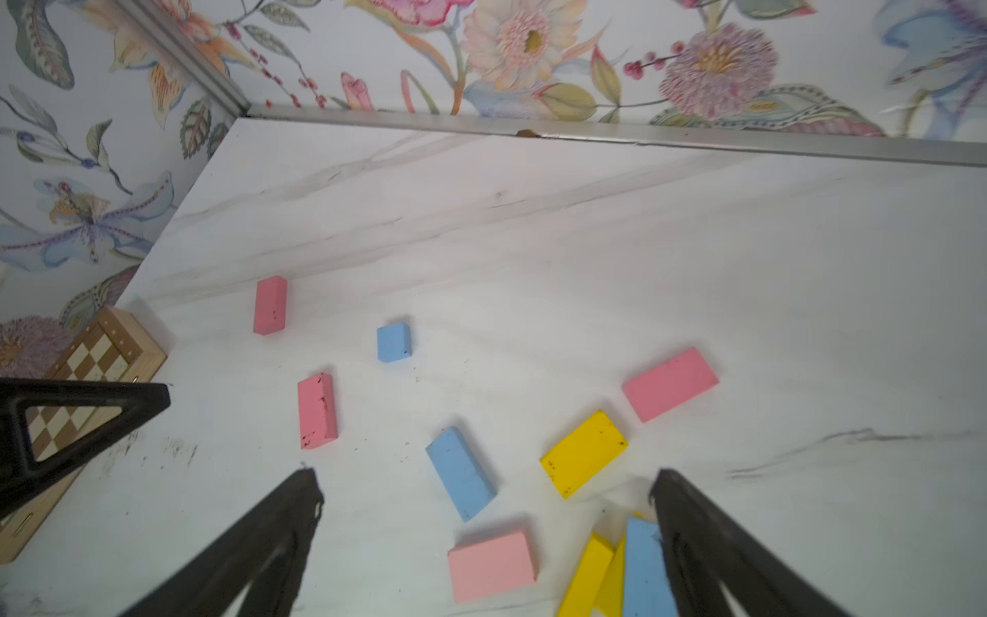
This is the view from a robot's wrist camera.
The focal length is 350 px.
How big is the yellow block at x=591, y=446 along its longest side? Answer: around 6.0 centimetres
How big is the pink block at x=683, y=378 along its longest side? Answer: around 6.2 centimetres
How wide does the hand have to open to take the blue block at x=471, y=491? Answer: around 3.1 centimetres
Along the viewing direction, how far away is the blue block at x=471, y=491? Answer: around 26.6 centimetres
